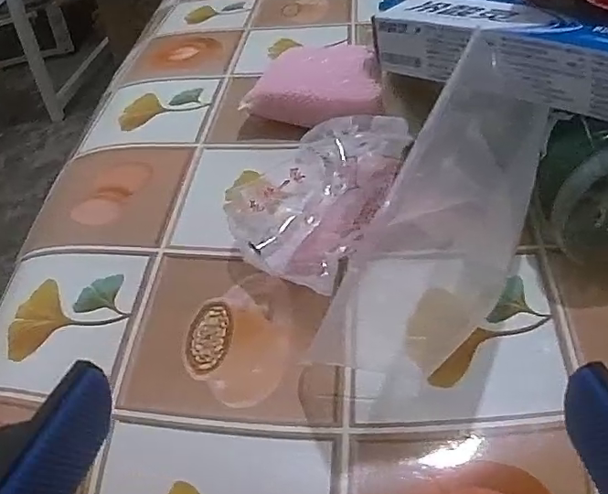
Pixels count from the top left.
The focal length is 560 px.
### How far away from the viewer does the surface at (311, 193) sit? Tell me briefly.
The surface at (311, 193) has a depth from the camera of 29.4 cm.

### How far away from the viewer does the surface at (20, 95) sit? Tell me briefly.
The surface at (20, 95) has a depth from the camera of 152.4 cm.

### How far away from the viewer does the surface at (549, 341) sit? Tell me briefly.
The surface at (549, 341) has a depth from the camera of 22.8 cm.

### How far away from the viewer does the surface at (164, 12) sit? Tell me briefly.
The surface at (164, 12) has a depth from the camera of 53.9 cm.

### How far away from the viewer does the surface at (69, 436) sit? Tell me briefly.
The surface at (69, 436) has a depth from the camera of 9.1 cm.

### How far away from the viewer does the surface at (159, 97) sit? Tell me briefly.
The surface at (159, 97) has a depth from the camera of 39.3 cm.

